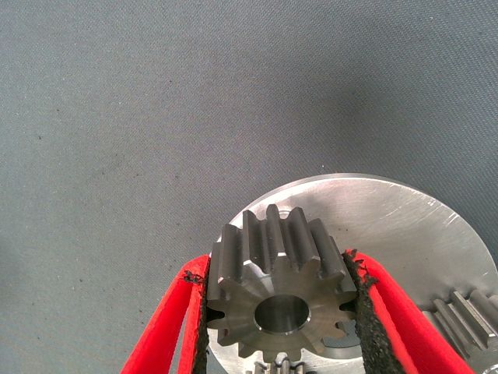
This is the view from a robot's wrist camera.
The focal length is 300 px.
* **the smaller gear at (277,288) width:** 4.0cm.
